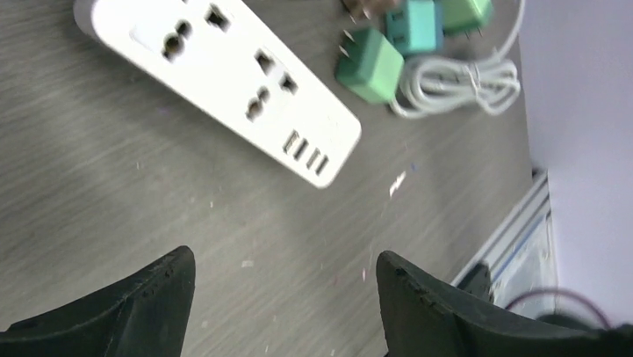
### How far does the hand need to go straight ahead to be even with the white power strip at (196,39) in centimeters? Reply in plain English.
Around 7.0 cm forward.

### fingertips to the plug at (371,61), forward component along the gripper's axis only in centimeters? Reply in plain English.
I'd say 17.3 cm.

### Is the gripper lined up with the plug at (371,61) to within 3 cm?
No.

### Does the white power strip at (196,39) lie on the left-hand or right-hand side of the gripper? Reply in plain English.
For the white power strip at (196,39), it's left.

